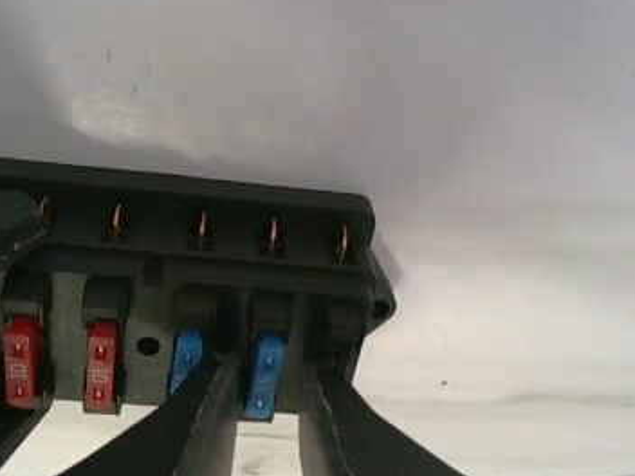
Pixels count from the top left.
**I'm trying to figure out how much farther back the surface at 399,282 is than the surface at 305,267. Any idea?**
about 3.0 centimeters

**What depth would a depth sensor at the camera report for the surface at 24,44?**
about 13.8 centimeters

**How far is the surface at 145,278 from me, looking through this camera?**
about 14.0 centimeters

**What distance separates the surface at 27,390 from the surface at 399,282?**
about 9.0 centimeters

